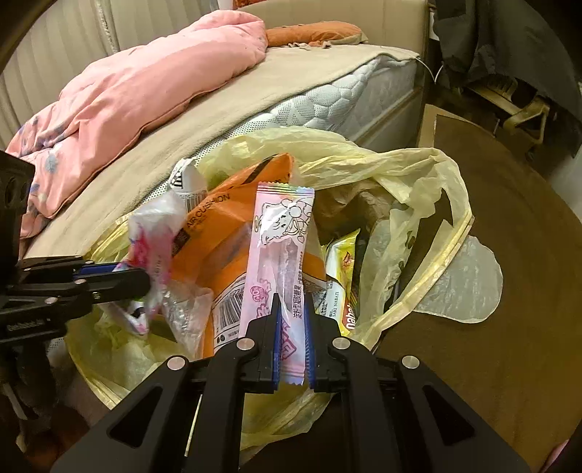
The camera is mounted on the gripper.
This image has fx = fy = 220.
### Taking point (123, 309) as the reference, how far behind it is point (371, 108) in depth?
0.353 metres

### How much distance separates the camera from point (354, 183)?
0.164 metres

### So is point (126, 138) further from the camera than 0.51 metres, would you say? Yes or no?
No

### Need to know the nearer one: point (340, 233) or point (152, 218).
Point (152, 218)

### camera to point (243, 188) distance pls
0.139 metres

